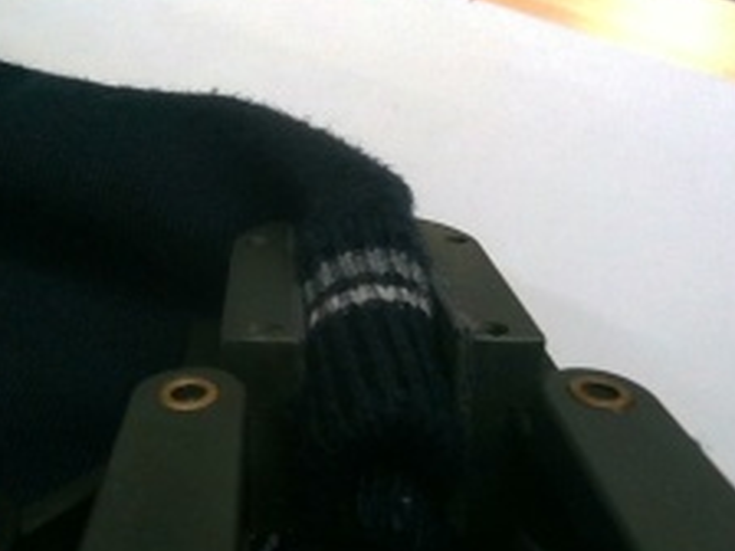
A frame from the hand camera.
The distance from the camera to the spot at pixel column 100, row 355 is 6 in.
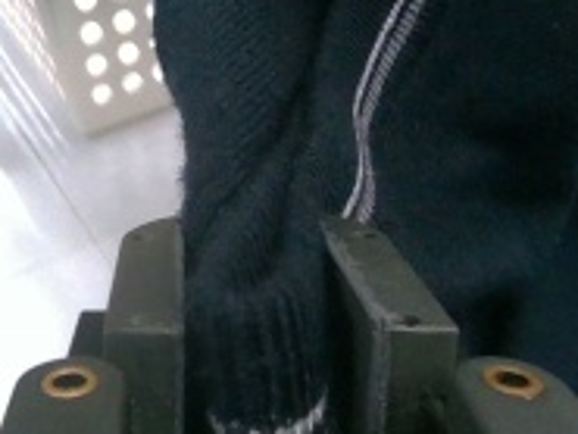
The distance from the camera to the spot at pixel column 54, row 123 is 12 in.
